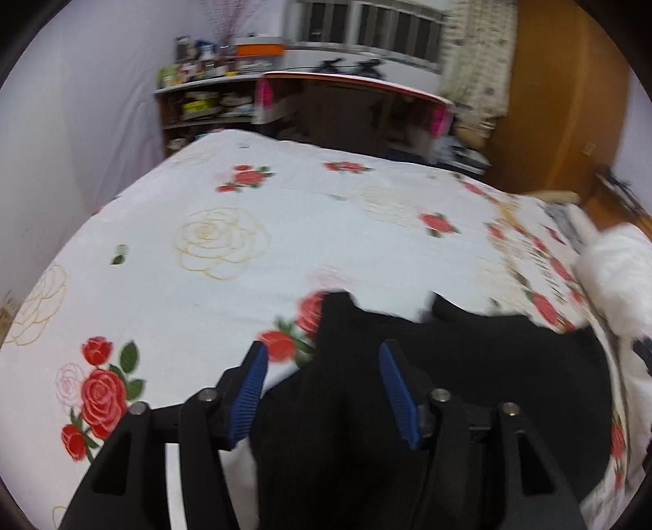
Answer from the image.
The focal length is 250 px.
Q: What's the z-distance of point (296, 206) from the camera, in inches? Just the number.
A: 20.5
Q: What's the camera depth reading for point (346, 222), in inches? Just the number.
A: 19.7
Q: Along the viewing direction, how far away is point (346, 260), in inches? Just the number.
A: 16.6
